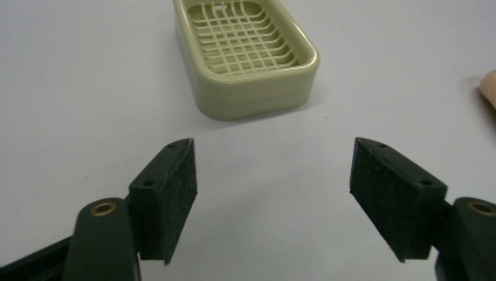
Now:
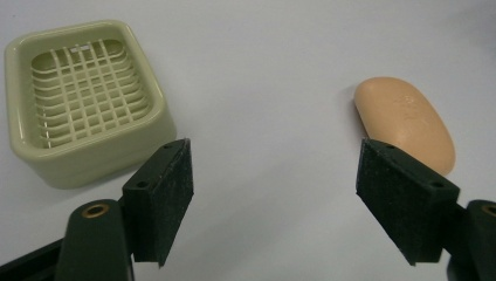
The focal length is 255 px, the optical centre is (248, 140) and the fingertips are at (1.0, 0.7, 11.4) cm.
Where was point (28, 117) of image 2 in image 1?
[200, 52]
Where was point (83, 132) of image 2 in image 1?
[238, 72]
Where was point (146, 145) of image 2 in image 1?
[295, 93]
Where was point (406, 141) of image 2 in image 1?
out of view
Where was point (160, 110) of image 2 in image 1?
[316, 61]
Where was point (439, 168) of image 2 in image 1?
out of view
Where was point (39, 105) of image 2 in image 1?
[201, 46]
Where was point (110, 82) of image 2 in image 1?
[254, 37]
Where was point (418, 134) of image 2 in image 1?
out of view
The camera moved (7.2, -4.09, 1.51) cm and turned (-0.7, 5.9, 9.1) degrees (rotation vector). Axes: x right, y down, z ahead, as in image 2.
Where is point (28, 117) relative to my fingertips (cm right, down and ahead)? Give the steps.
Match in image 1: (200, 52)
Lens distortion: small
Without the rotation = (200, 52) rotated by (0.7, -5.9, -9.1) degrees = (158, 57)
Disparity in x = 158 - 28 = 130 px
Pixels from centre = 158 - 248 = -90 px
Depth = (focal length * move right - pixels from centre * move ahead) / disparity = (255 * 7.2 - (-90) * 1.51) / 130 = (1836 - (-135.9)) / 130 = 1971.9 / 130 = 15.2 cm
Right of the camera ≈ -13.3 cm
Down from the camera ≈ -1.4 cm
From the fingertips = (right, down, depth) - fingertips = (-13.3, -1.4, 15.2) - (1.0, 0.7, 11.4) = (-14.3, -2.1, 3.8) cm
Between the fingers? no
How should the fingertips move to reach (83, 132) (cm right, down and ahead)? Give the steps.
Match in image 1: (238, 72)
Lens distortion: small
Without the rotation = (238, 72) rotated by (0.7, -5.9, -9.1) degrees = (200, 72)
Disparity in x = 200 - 83 = 117 px
Pixels from centre = 200 - 248 = -48 px
Depth = (focal length * move right - pixels from centre * move ahead) / disparity = (255 * 7.2 - (-48) * 1.51) / 117 = (1836 - (-72.48)) / 117 = 1908.48 / 117 = 16.3 cm
Right of the camera = (x - centre x) * depth / focal length = (83 - 248) * 16.3 / 255 = -10.5 cm
Down from the camera = (y - centre y) * depth / focal length = (132 - 140) * 16.3 / 255 = -0.5 cm
From the fingertips = (right, down, depth) - fingertips = (-10.5, -0.5, 16.3) - (1.0, 0.7, 11.4) = (-11.5, -1.2, 4.9) cm
Between the fingers? no
